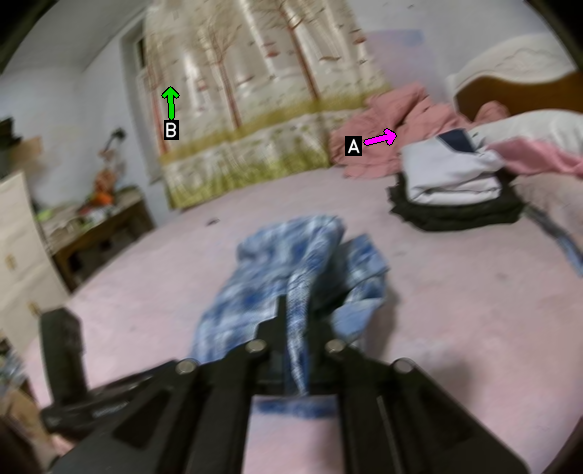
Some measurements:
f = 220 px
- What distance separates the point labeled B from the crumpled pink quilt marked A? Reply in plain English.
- I get 1.379 m.
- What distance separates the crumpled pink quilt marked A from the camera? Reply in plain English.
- Around 0.790 m.
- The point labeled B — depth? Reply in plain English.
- 1.058 m from the camera.
